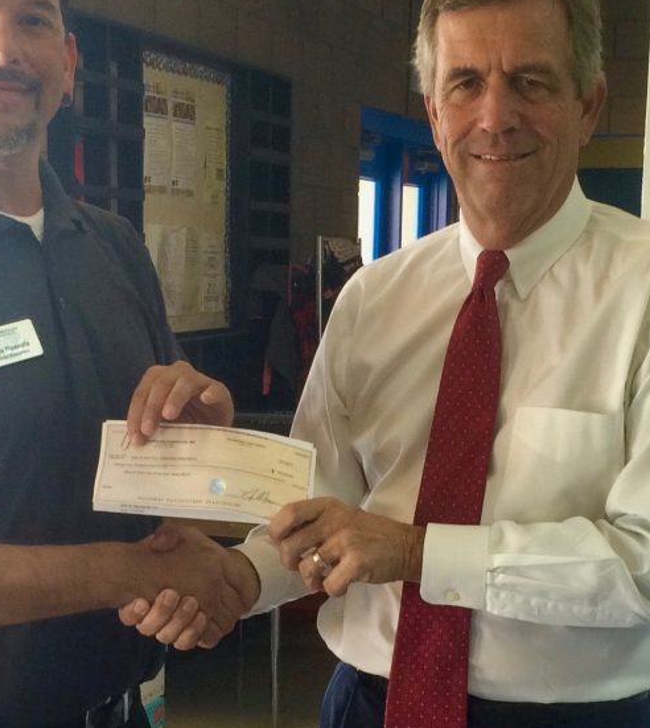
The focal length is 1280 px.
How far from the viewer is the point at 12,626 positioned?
5.45ft

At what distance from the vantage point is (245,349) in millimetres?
5741

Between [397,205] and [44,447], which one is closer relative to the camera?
[44,447]

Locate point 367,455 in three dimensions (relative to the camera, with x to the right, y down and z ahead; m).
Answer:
(0.06, 0.13, 1.83)

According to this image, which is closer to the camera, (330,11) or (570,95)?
(570,95)

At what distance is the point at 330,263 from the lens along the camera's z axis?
565 centimetres

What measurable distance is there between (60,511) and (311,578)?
359 millimetres

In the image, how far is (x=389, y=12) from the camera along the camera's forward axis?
768cm

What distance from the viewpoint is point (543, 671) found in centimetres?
164

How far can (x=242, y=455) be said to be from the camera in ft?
5.20

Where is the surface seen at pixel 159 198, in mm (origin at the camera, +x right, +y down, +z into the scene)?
(-645, -642, 4999)

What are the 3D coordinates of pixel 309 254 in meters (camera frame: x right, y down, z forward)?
(-0.08, -0.56, 6.56)

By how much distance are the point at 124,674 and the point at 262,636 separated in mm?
3653

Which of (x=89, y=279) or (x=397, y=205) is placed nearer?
(x=89, y=279)

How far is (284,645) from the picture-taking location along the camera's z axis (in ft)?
17.1

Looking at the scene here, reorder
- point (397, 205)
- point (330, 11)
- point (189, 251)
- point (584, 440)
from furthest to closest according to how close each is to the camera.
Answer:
point (397, 205)
point (330, 11)
point (189, 251)
point (584, 440)

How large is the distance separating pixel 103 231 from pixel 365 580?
752mm

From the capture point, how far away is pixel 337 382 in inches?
73.7

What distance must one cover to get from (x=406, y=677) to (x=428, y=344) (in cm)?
45

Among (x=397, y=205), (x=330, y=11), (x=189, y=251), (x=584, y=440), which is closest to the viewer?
(x=584, y=440)

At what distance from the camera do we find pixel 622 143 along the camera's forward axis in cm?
972

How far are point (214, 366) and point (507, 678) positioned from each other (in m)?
3.94

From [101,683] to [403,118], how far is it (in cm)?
670
